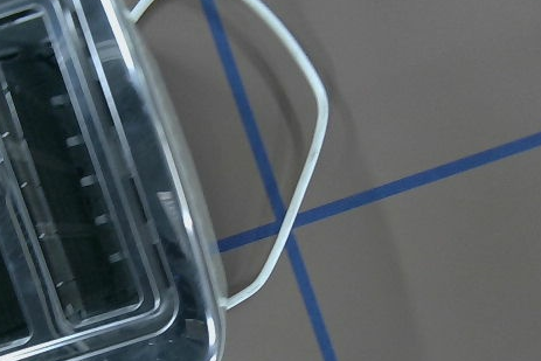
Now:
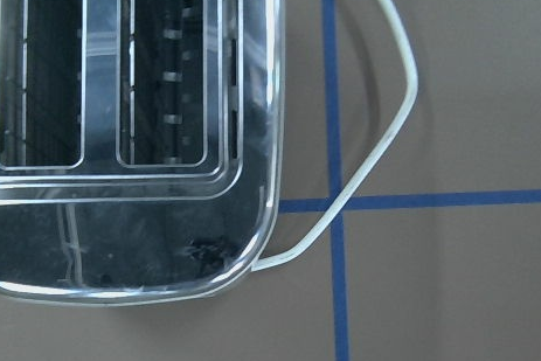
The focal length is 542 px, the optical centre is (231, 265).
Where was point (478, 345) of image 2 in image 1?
[449, 315]
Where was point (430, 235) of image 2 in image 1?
[379, 228]
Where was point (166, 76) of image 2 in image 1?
[86, 181]
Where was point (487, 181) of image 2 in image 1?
[418, 161]
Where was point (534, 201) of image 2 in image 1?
[467, 167]
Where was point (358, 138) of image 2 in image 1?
[286, 156]
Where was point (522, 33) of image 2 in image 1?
[414, 5]
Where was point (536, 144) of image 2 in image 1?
[455, 111]
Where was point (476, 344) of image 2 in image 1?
[447, 314]
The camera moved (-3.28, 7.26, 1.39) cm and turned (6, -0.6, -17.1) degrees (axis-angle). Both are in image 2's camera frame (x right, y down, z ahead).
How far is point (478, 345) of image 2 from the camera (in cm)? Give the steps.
Match in image 1: (449, 315)
Lens distortion: small
Corrected for the turn = (449, 315) rotated by (-6, 0.6, 17.1) degrees = (427, 437)
Parallax in y = 437 - 345 = 92 px
Pixels from centre = 437 - 265 = 172 px
Depth = (focal length * move down - pixels from centre * move ahead) / parallax = (542 * 7.26 - 172 * 1.39) / 92 = (3934.92 - 239.08) / 92 = 3695.84 / 92 = 40.2 cm
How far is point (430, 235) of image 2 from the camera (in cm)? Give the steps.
Match in image 1: (379, 228)
Lens distortion: small
Corrected for the turn = (379, 228) rotated by (-6, 0.6, 17.1) degrees = (381, 330)
Parallax in y = 330 - 235 = 95 px
Pixels from centre = 330 - 265 = 65 px
Depth = (focal length * move down - pixels from centre * move ahead) / parallax = (542 * 7.26 - 65 * 1.39) / 95 = (3934.92 - 90.35) / 95 = 3844.57 / 95 = 40.5 cm
